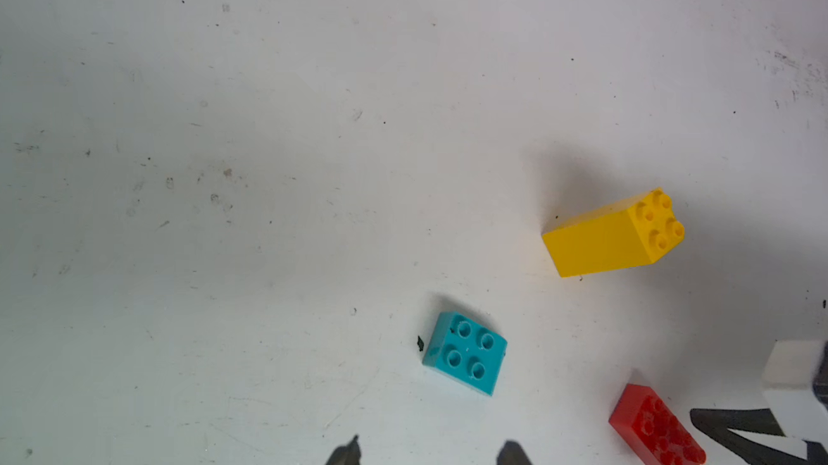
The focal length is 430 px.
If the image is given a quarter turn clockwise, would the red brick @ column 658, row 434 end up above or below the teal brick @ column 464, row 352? below
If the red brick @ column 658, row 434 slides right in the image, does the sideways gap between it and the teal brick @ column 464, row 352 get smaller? no
